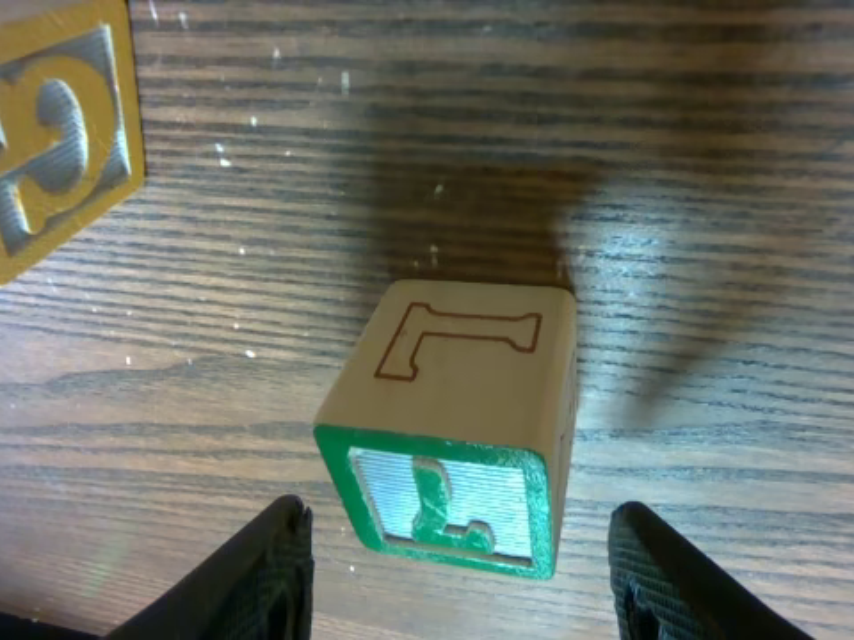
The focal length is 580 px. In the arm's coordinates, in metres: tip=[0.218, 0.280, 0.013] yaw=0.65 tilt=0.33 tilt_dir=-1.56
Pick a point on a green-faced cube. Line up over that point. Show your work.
Green-faced cube: at (447, 447)
Going straight down, the gripper lands at: (497, 431)
Gap right in the image ~ -0.002 m
Gap up in the image ~ 0.030 m, ignoring height (the point only appears below the landing spot because of the viewpoint)
Image right, in the arm's axes = (cos(yaw), sin(yaw)) = (cos(0.65), sin(0.65)) = (0.796, 0.605)
Image up, in the arm's axes = (-sin(yaw), cos(yaw)) = (-0.605, 0.796)
Move = gap right * image right + gap up * image up = -0.002 * (0.796, 0.605) + 0.030 * (-0.605, 0.796) = (-0.020, 0.023) m
Target = tip + move = (0.218, 0.280) + (-0.020, 0.023) = (0.198, 0.303) m
Length of the move = sqrt((-0.020)**2 + 0.023**2) = 0.030 m
Lined up before moving (within 0.02 m)? 0.030 >= 0.02, so no
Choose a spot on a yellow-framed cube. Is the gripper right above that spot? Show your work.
Yellow-framed cube: at (27, 143)
Going straight down, the gripper lands at: (497, 431)
Gap right in the image ~ -0.053 m
Gap up in the image ~ 0.061 m
Image right, in the arm's axes = (cos(yaw), sin(yaw)) = (cos(0.65), sin(0.65)) = (0.796, 0.605)
Image up, in the arm's axes = (-sin(yaw), cos(yaw)) = (-0.605, 0.796)
Move = gap right * image right + gap up * image up = -0.053 * (0.796, 0.605) + 0.061 * (-0.605, 0.796) = (-0.079, 0.016) m
Target = tip + move = (0.218, 0.280) + (-0.079, 0.016) = (0.139, 0.296) m
Length of the move = sqrt((-0.079)**2 + 0.016**2) = 0.081 m
Lined up (within 0.02 m)? 0.081 >= 0.02, so no
